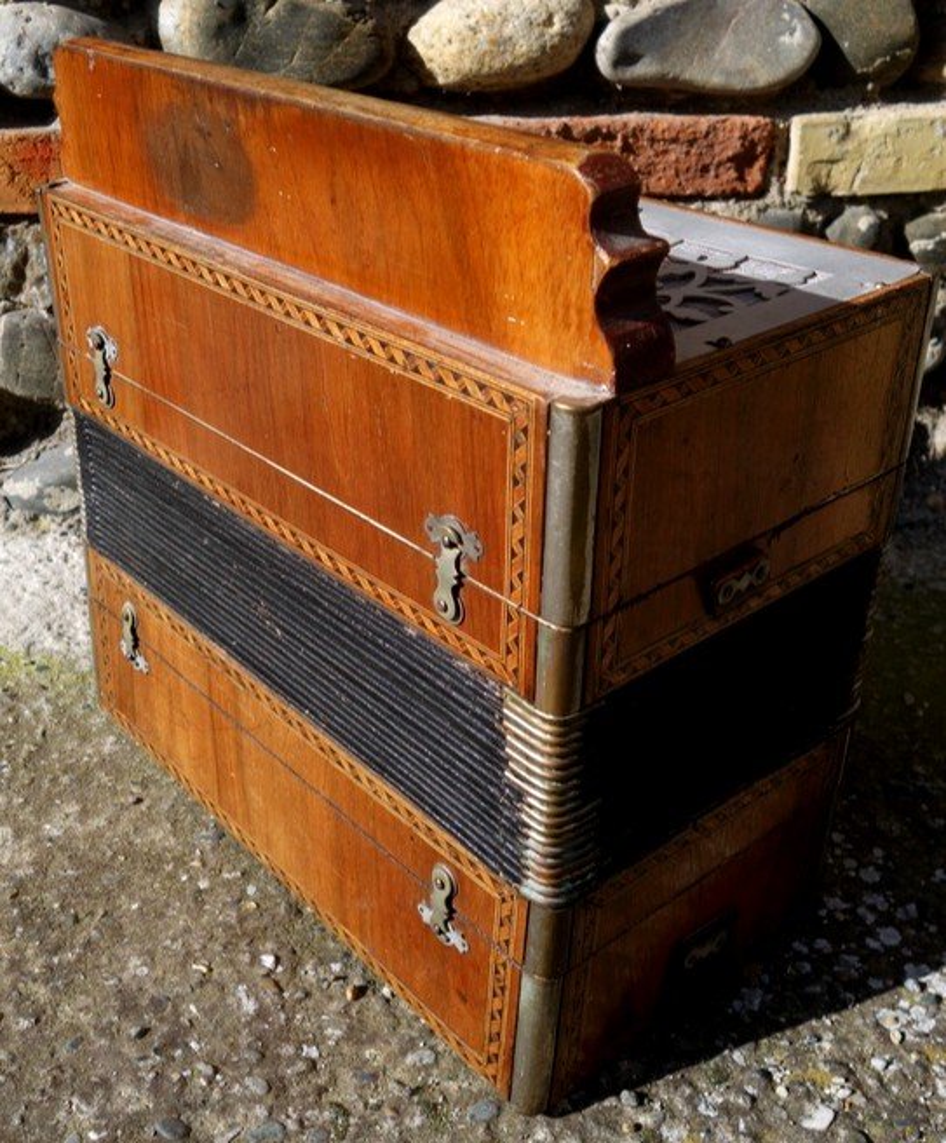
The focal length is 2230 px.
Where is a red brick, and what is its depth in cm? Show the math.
Position in the image: (673, 147)
Edge pixels: (488, 119), (770, 161)
Size in pixels = √((770 - 488)² + (161 - 119)²) = 285 px
Actual size ≈ 16.8 cm
Distance = focal length × actual size / size in pixels = 2230 × 16.8 / 285 = 131.5 cm
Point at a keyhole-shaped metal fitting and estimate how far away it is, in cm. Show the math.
Position in the image: (452, 563)
Edge pixels: (452, 516), (452, 622)
Size in pixels = 622 - 516 = 106 px
Actual size ≈ 4.2 cm
Distance = focal length × actual size / size in pixels = 2230 × 4.2 / 106 = 88.4 cm
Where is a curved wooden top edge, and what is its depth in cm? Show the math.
Position in the image: (380, 202)
Edge pixels: (61, 87), (668, 328)
Size in pixels = √((668 - 61)² + (328 - 87)²) = 653 px
Actual size ≈ 25.6 cm
Distance = focal length × actual size / size in pixels = 2230 × 25.6 / 653 = 87.4 cm
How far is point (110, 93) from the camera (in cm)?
100.5
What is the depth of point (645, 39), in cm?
127.3
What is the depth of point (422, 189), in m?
0.860
